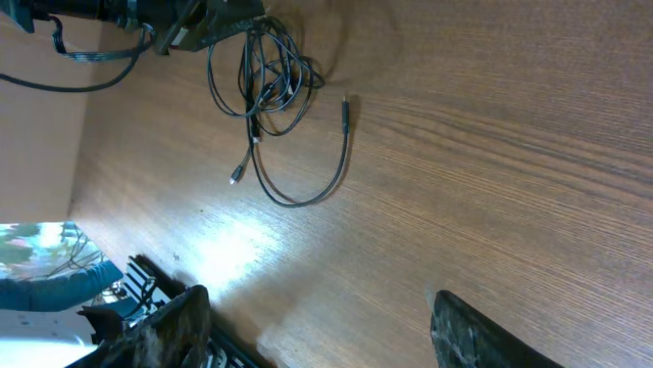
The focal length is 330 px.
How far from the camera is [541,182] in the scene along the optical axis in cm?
26.6

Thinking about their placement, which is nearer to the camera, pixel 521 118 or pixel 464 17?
pixel 521 118

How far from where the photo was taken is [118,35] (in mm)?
697

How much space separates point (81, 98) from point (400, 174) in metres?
0.79

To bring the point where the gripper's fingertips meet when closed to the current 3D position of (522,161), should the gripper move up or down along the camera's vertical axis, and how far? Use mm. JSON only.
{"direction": "up", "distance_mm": 53}

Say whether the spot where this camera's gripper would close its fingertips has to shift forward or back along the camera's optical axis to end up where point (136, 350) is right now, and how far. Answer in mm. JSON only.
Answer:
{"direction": "back", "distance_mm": 35}

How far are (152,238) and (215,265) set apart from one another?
0.585ft

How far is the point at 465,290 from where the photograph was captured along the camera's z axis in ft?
0.97

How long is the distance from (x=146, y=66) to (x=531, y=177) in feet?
2.17

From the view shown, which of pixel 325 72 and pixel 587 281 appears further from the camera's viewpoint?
pixel 325 72

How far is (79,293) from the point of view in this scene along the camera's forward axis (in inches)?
54.44

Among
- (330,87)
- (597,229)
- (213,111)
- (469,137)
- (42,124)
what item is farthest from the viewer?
(42,124)

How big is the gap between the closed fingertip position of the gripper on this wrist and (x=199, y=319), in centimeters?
3.4

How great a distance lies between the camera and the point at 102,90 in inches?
28.92

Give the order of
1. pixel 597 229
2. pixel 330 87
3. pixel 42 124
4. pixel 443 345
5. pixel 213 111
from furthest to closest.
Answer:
pixel 42 124 > pixel 213 111 > pixel 330 87 > pixel 597 229 > pixel 443 345

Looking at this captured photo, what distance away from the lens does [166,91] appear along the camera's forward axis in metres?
0.59

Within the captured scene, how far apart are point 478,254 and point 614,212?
0.10 meters

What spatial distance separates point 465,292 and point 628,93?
0.645 ft

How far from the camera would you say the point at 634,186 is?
23.5cm

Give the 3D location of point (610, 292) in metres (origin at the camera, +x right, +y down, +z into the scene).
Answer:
(0.209, 0.080, 0.239)

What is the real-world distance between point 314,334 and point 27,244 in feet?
8.52

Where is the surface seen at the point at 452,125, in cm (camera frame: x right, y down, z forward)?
(12.0, -5.4, 30.8)

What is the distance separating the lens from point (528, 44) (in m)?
0.28

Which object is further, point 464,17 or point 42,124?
point 42,124

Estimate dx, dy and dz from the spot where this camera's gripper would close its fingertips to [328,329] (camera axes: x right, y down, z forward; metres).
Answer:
(0.005, 0.131, 0.279)

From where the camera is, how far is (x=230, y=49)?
494 millimetres

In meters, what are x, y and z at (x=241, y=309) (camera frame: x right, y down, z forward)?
(-0.113, 0.172, 0.453)
